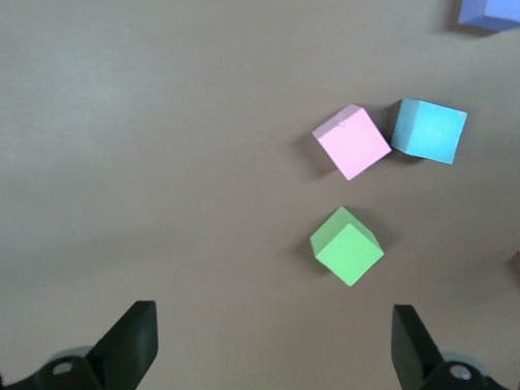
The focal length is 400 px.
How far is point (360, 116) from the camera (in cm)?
44.0
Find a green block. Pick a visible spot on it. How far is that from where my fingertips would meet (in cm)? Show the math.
Where the fingertips would meet: pixel (275, 324), depth: about 16.4 cm
Green block: pixel (346, 246), depth: about 47.2 cm
Ahead = object depth - fingertip depth = 47.2 - 16.4 = 30.8 cm
Right of the fingertips: about 6.4 cm
Down from the fingertips: about 2.3 cm
Total distance = sqrt(ahead^2 + right^2 + down^2) = sqrt(30.8^2 + 6.4^2 + 2.3^2) = 31.5 cm
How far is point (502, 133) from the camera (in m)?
0.525
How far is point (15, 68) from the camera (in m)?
0.456
